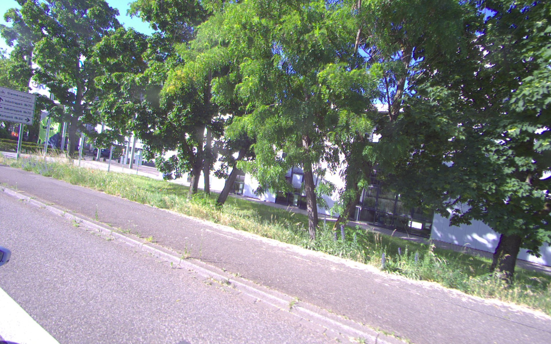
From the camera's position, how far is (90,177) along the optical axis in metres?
12.2

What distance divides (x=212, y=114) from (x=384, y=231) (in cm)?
1379

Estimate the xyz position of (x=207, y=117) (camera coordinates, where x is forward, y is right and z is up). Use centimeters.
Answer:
(951, -232, 200)

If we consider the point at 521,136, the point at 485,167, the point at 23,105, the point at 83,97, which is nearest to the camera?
the point at 521,136

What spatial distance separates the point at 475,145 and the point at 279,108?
158 inches

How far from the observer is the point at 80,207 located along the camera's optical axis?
7.27 m

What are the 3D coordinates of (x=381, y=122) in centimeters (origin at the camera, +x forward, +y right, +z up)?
(734, 272, 143)

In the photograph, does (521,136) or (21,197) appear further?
(21,197)

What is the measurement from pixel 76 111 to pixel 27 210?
1549 centimetres

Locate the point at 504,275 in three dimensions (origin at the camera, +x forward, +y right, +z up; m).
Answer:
(7.28, 5.86, -2.39)

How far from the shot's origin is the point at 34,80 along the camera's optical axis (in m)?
21.2

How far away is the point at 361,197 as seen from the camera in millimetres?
8210

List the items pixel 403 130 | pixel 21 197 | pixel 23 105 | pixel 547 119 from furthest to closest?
pixel 23 105, pixel 21 197, pixel 403 130, pixel 547 119

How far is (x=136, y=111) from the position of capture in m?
9.90

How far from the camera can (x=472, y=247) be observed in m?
17.1

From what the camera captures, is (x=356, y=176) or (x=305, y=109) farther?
(x=356, y=176)

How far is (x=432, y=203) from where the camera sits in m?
6.09

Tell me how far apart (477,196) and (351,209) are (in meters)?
3.30

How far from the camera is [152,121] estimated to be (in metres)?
10.0

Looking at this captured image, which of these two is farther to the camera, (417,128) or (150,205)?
(150,205)

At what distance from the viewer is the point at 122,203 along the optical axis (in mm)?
8928

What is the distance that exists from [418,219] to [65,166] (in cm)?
2343

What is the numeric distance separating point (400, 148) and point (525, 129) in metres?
1.93
